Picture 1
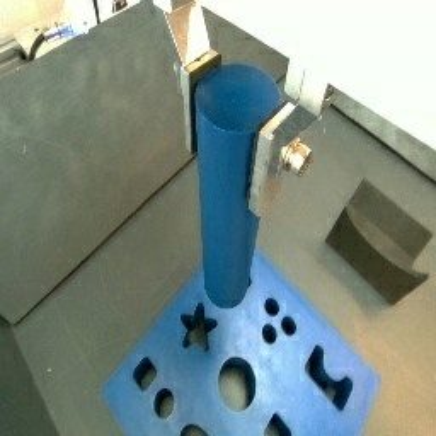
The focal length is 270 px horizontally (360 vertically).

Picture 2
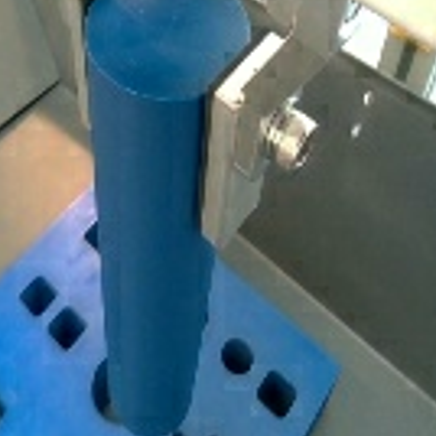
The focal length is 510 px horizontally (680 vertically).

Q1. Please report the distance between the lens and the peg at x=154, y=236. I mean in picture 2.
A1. Close to 136 mm.

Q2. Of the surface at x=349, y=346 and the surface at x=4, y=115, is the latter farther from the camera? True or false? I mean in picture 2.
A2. true

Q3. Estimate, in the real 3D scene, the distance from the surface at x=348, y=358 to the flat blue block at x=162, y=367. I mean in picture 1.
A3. Somewhere around 217 mm.

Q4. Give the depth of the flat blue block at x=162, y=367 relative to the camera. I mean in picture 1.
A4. It's 302 mm away.

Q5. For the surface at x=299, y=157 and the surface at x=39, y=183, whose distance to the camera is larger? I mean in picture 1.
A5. The surface at x=39, y=183 is more distant.

